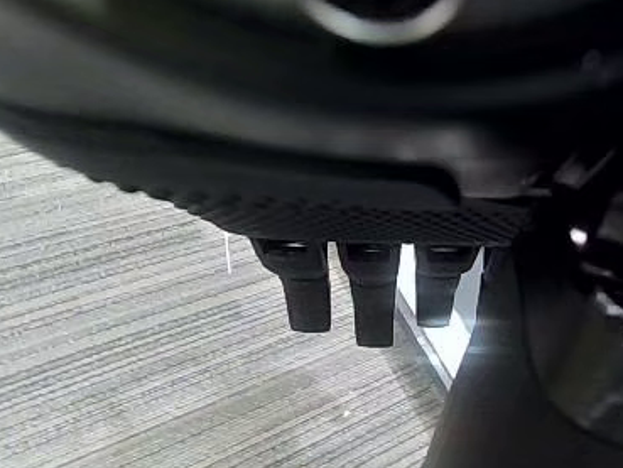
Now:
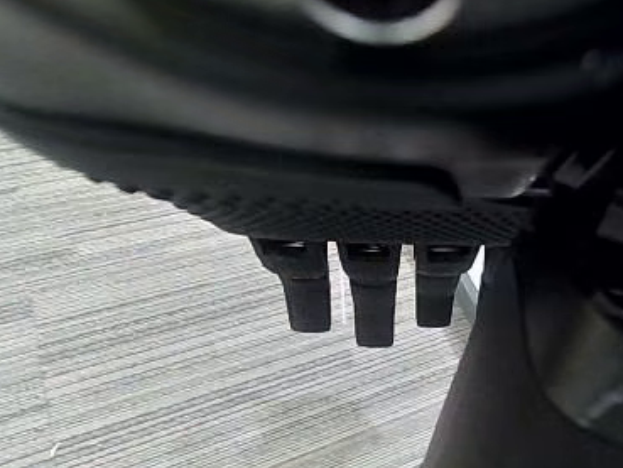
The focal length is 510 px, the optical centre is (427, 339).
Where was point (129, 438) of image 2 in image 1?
out of view
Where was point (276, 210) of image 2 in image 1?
on the gripper
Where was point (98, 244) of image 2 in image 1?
out of view
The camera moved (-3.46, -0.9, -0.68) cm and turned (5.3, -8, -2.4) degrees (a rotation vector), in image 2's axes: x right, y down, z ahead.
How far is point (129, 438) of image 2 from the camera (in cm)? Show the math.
In image 1: out of view, so can't triangulate
Estimated depth ≈ 49.0 cm
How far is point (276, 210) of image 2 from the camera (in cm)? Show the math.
In image 1: it moves with the camera, so can't triangulate
Estimated depth ≈ 7.3 cm
